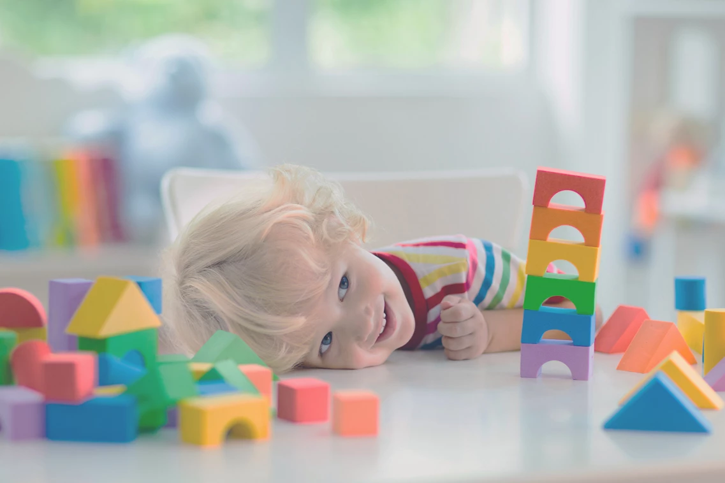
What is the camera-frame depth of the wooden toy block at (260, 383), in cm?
166.2
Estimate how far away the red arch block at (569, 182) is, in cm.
175.9
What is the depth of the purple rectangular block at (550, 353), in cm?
178.3
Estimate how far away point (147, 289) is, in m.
1.729
